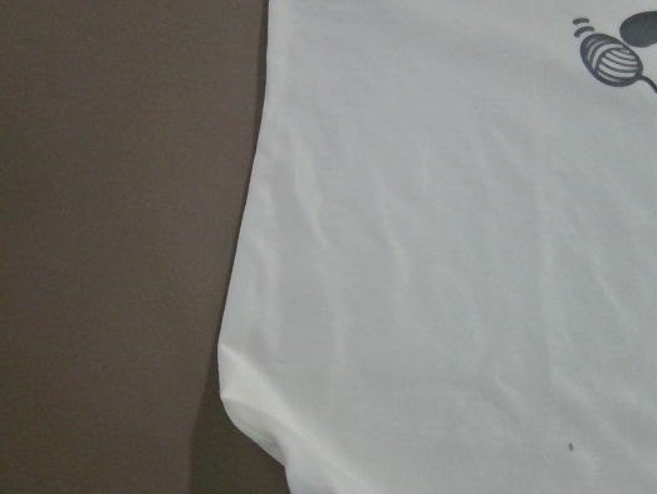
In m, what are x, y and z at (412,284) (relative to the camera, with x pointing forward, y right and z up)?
(0.232, 0.033, -0.015)

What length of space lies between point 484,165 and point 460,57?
54 millimetres

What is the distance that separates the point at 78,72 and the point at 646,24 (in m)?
0.267

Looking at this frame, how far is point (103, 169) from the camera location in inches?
8.81

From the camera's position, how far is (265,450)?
0.659 ft

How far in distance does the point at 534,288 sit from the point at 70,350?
18.0 centimetres

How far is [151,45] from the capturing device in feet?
0.803

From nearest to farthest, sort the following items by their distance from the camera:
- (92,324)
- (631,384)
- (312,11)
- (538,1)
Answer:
(92,324) < (631,384) < (312,11) < (538,1)

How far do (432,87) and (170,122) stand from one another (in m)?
0.115

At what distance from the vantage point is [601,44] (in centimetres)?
28.8

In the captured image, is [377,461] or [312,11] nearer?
[377,461]

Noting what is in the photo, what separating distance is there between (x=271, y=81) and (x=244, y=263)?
0.082 metres

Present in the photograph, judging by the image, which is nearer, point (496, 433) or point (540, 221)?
point (496, 433)

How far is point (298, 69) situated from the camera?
0.832ft

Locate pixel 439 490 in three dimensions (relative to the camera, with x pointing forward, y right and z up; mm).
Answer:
(209, 40, -88)

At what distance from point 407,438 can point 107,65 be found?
0.619 ft

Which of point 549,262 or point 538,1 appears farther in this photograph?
point 538,1

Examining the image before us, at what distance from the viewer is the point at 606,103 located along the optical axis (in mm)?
277

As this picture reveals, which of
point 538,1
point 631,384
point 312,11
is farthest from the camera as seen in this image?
point 538,1

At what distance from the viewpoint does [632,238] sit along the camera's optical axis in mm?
257

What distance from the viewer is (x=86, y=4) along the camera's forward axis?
9.65 inches

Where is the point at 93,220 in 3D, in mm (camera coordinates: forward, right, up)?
(217, -88, 10)

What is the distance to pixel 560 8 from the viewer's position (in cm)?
29.1
